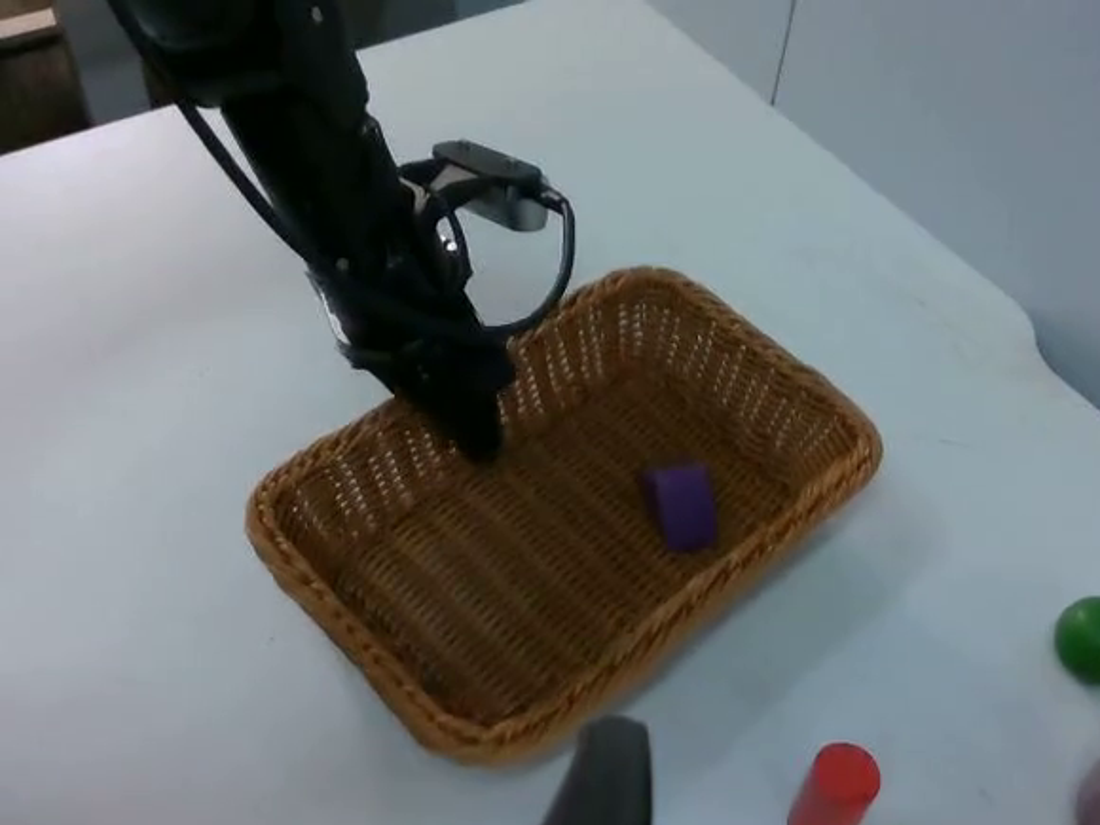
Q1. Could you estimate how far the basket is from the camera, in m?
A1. 0.602 meters

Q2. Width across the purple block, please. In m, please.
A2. 0.035 meters

